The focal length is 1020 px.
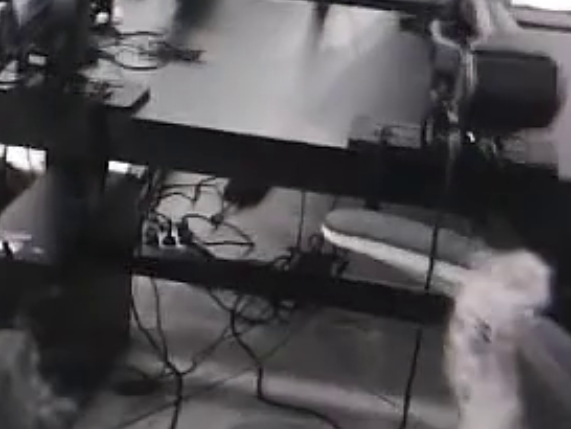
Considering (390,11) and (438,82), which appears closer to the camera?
(438,82)

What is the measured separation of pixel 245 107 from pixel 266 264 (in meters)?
1.032

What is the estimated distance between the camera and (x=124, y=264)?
2034 millimetres

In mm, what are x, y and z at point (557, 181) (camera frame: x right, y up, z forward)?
(325, 41, 1238)

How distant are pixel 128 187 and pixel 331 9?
0.550 meters

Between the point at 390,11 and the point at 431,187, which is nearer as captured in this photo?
the point at 431,187

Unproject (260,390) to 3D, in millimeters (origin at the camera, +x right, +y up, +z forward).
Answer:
(-50, -340, 2041)

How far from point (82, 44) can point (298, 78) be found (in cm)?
38.6

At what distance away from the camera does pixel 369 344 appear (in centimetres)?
221.1

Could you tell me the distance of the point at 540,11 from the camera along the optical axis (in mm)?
2101

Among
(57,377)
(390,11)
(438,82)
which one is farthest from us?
(390,11)

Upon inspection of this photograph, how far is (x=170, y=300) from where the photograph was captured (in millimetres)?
2326

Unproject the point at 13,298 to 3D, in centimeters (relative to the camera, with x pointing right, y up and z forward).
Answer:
(-45.4, -13.8, 172.3)

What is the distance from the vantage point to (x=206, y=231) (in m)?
2.576

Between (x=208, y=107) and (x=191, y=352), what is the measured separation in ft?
2.786

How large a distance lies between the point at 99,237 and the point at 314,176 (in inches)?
27.22

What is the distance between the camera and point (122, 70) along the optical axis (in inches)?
60.18

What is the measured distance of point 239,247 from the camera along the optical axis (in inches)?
98.57

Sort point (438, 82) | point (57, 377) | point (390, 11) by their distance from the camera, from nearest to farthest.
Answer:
point (438, 82) < point (57, 377) < point (390, 11)

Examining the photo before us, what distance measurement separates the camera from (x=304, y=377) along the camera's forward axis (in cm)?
208.2

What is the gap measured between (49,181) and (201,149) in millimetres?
771

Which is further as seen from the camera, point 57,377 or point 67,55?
point 57,377

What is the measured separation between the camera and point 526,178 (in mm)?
1240
